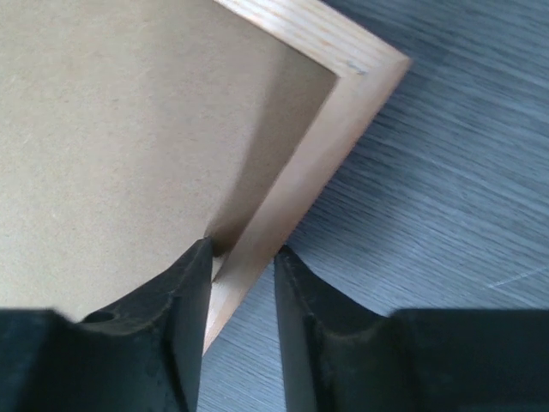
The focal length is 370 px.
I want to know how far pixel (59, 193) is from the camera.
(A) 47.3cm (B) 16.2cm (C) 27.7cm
(B)
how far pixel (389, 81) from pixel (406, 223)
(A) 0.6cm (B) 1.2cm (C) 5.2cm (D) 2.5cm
(C)
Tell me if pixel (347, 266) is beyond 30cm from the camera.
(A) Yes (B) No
(B)
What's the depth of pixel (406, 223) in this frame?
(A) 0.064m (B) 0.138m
(B)
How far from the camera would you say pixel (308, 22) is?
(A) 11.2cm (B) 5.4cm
(A)
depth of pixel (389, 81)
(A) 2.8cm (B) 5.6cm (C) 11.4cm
(C)
